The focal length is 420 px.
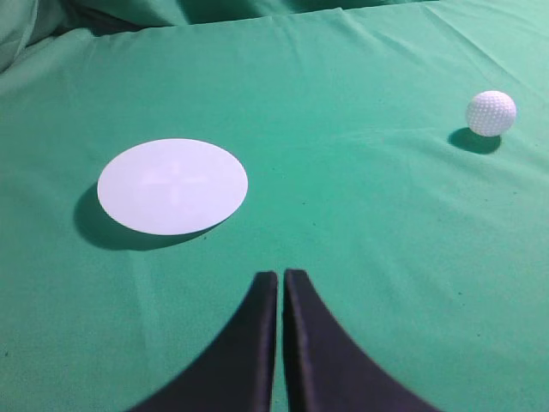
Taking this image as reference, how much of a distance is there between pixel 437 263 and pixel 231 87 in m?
0.31

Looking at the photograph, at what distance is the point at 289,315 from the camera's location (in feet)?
0.31

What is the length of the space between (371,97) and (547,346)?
11.37 inches

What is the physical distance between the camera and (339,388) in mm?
66

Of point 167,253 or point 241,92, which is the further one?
point 241,92

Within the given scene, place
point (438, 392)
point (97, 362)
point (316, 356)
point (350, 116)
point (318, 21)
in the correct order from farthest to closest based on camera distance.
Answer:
1. point (318, 21)
2. point (350, 116)
3. point (97, 362)
4. point (438, 392)
5. point (316, 356)

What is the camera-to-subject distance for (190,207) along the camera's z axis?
12.67 inches

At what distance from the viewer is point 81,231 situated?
0.32m

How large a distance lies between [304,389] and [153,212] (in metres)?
0.27

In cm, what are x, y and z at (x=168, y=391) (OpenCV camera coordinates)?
(-1.6, 3.0, 6.4)

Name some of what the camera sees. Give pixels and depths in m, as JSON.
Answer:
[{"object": "flat white round plate", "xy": [172, 185], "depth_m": 0.339}]

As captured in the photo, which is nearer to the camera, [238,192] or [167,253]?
[167,253]

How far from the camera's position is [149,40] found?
61.5 cm

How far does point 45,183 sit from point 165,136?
0.366 feet

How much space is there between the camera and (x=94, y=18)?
643 mm

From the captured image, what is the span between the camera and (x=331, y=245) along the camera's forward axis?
0.959 ft

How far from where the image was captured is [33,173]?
0.37 m

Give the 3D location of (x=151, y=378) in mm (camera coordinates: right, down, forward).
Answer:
(-66, 100, 228)
